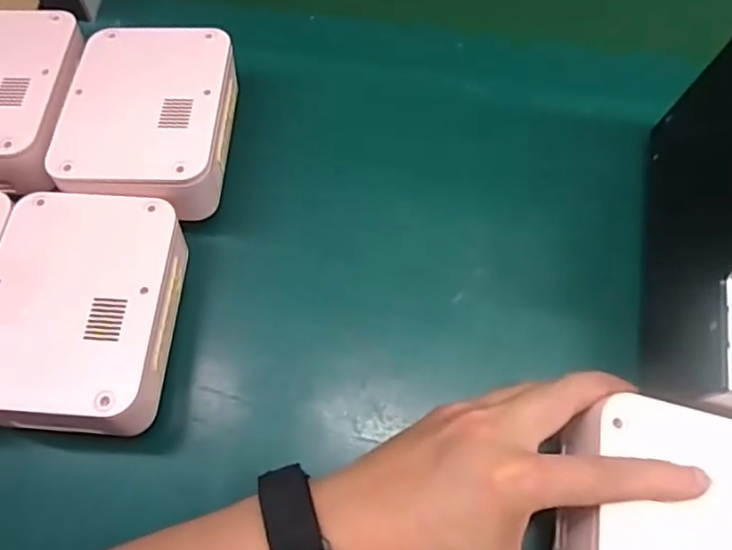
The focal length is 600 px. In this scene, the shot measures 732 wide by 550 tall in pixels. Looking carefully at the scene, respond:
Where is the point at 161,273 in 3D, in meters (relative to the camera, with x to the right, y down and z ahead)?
(-0.113, -0.001, 0.320)

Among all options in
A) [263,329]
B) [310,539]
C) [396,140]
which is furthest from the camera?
[396,140]

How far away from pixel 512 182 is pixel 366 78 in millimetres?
144

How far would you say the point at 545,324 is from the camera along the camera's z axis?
1.662ft

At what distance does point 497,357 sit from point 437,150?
6.86 inches

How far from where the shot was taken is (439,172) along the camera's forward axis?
490mm

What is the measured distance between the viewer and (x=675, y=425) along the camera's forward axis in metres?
0.301

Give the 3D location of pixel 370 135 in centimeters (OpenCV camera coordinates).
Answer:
(0.2, -11.0, 46.9)

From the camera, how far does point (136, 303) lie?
30.9 centimetres

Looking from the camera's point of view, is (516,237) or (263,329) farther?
(516,237)

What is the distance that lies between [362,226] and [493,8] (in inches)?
7.96

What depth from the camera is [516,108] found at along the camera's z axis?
487 millimetres

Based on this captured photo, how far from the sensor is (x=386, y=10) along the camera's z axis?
473mm

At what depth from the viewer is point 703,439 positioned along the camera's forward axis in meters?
0.302

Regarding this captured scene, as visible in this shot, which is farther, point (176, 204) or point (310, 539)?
point (176, 204)

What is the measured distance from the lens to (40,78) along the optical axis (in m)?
0.353

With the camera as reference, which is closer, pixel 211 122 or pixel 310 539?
pixel 310 539

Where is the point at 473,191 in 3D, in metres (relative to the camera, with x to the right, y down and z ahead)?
(0.085, -0.069, 0.496)

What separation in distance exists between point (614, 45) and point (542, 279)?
18.7 cm

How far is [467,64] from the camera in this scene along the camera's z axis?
480 millimetres

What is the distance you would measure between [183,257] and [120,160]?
0.222 ft

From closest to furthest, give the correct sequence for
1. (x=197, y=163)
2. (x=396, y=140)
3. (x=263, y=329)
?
(x=197, y=163)
(x=263, y=329)
(x=396, y=140)

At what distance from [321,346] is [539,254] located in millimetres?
192
